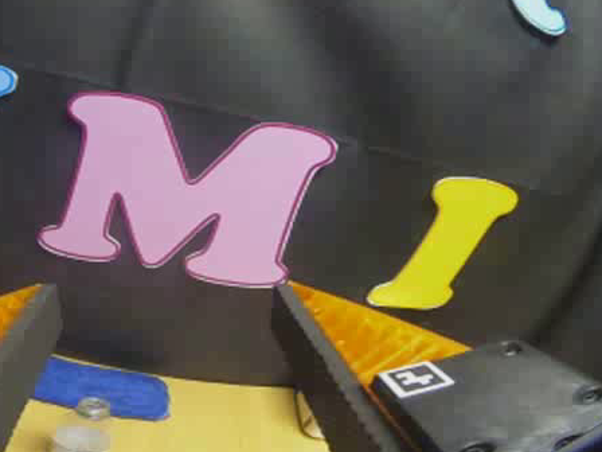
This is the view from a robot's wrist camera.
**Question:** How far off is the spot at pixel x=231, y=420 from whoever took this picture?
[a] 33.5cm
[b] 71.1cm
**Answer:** b

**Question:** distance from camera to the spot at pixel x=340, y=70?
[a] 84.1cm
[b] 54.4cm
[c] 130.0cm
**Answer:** b

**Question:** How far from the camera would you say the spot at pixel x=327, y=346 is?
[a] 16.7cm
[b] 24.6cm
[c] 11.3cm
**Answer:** c

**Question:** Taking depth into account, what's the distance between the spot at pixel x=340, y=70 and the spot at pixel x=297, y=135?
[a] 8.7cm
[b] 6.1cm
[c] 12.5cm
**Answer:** c

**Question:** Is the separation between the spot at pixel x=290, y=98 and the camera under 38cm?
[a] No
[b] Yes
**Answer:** a

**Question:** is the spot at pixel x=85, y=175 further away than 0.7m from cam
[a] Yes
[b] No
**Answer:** b

